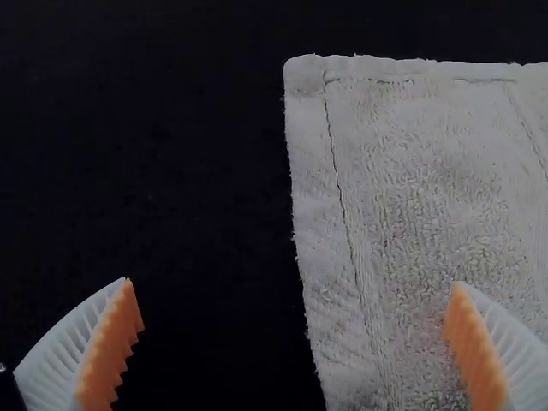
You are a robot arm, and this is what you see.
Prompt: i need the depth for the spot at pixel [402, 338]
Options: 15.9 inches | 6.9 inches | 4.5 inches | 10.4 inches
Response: 4.5 inches

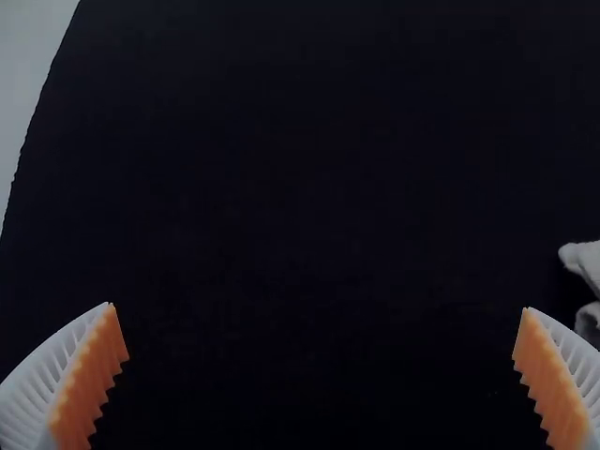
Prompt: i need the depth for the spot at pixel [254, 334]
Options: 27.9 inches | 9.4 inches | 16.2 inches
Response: 9.4 inches

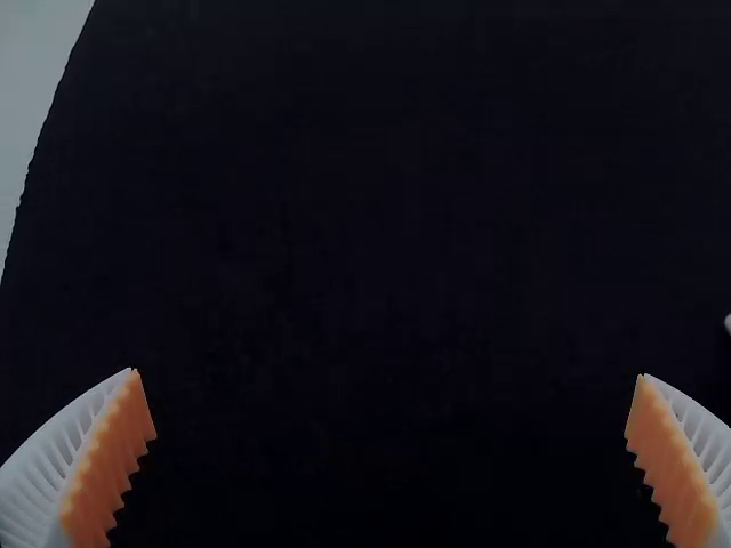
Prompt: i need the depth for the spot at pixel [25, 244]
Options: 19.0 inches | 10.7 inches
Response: 10.7 inches

